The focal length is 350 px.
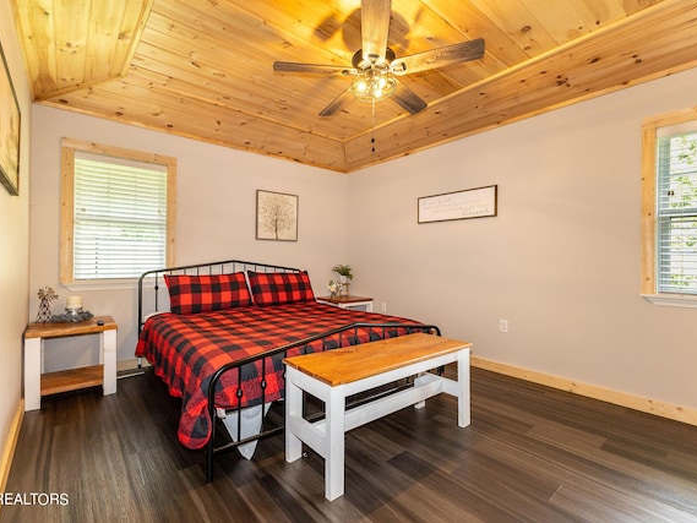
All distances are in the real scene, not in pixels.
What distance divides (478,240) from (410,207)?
3.46 feet

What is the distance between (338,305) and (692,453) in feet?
11.2

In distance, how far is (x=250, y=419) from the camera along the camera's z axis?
2047 millimetres

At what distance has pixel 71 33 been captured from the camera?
237 centimetres

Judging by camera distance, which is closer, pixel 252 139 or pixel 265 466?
pixel 265 466

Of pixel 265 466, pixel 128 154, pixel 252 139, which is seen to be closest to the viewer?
pixel 265 466

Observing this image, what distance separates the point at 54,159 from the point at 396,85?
10.3 feet

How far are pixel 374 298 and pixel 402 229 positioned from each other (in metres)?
1.10

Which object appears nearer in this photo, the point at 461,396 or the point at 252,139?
the point at 461,396

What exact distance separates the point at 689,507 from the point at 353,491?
1604 mm

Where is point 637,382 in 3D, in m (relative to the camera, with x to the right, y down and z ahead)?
(2.28, 0.95, 2.72)

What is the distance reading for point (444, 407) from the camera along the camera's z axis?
2.77 meters

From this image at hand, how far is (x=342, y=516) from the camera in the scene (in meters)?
1.58

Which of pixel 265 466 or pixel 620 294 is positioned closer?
pixel 265 466

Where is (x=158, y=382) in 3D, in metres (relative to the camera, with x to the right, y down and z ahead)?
(-1.75, 1.11, 3.20)

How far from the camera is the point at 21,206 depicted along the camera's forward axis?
8.30ft

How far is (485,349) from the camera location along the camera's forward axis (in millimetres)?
3687

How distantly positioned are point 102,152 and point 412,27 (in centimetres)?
306

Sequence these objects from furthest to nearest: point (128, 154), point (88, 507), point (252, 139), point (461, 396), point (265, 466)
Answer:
point (252, 139)
point (128, 154)
point (461, 396)
point (265, 466)
point (88, 507)

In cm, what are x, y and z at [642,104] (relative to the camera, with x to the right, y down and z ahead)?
(229, -122, 268)

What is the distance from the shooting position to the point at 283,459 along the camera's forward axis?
6.63 ft

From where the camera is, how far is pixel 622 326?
2798mm

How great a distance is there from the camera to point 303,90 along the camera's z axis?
11.1 ft
